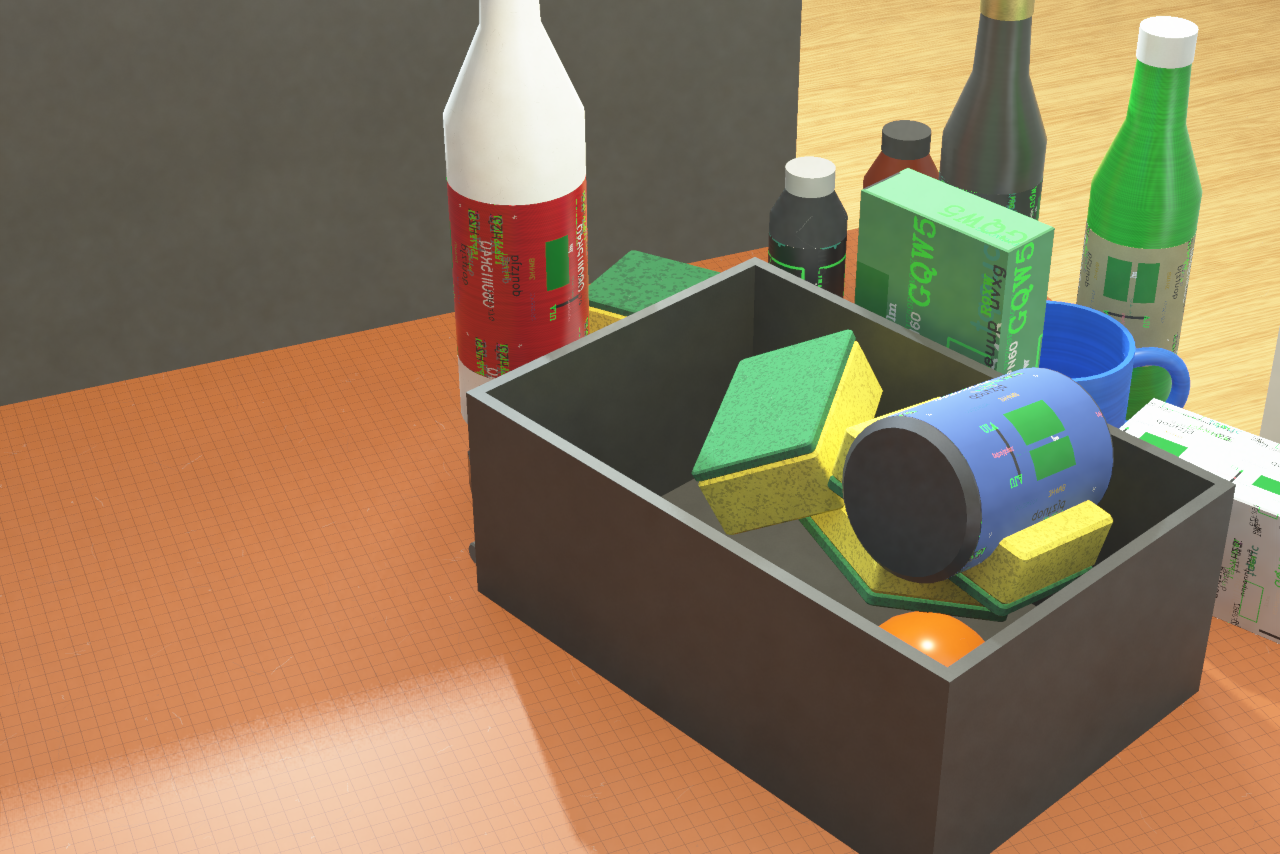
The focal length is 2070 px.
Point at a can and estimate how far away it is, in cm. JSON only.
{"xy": [974, 471], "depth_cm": 86.4}
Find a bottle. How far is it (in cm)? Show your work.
Pixel: (810, 225)
Edge pixels: (769, 225), (846, 228)
Size in the image = sqrt((846 - 769)**2 + (228 - 225)**2) = 77 px
True size ~ 4.7 cm
Distance from the camera = focal length * true size / size in the image = 2070 * 4.7 / 77 = 126.4 cm
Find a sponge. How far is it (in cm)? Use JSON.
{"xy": [785, 432], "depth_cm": 96.3}
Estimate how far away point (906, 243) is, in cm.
104.4
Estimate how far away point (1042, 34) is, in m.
3.386
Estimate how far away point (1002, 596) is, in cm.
89.1
